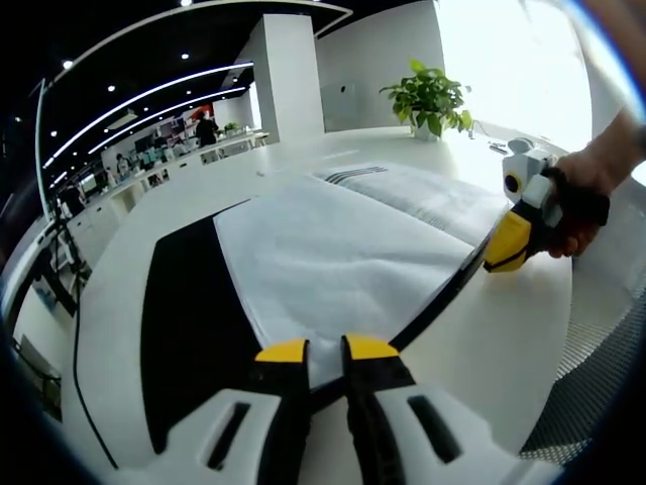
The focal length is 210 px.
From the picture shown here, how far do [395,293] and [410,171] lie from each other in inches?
11.56

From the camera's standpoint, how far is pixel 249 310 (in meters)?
0.148

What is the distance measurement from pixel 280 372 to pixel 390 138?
0.908m

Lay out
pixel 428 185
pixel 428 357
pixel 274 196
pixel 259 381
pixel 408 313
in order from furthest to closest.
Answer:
pixel 274 196 > pixel 428 185 > pixel 408 313 > pixel 428 357 > pixel 259 381

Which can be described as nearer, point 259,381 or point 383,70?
point 259,381

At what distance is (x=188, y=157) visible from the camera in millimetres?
1763

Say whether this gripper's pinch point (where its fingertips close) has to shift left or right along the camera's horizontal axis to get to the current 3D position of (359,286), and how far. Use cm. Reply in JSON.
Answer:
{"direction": "right", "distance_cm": 2.2}

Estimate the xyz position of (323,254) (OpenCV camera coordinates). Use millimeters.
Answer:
(-2, 11, 191)

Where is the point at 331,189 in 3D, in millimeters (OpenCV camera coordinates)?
(9, -77, 302)

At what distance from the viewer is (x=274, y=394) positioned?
5.8 cm

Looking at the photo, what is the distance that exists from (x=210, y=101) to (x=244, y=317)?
726.9cm

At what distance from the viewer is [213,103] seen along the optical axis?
4838 millimetres

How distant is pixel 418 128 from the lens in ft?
2.403

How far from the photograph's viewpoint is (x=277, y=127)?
8.055 feet

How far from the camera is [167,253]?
235 millimetres

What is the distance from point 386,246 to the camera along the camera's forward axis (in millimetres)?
185

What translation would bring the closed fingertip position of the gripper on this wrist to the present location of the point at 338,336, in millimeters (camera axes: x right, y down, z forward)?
(5, 0, 8)

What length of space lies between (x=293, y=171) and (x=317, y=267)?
0.340 metres

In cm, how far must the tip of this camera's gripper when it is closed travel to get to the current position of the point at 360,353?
3.6

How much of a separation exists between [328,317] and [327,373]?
40 mm

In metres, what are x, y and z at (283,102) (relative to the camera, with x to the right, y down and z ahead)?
(-0.553, -1.816, 2.296)

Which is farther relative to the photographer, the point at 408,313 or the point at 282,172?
the point at 282,172

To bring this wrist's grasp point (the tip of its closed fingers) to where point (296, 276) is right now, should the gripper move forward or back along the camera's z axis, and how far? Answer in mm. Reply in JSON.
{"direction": "forward", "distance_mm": 56}

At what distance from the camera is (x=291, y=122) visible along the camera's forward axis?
2.496 m

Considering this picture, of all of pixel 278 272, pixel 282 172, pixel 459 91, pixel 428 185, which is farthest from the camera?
pixel 459 91

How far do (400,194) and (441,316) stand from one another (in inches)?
7.21

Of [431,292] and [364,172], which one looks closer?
[431,292]
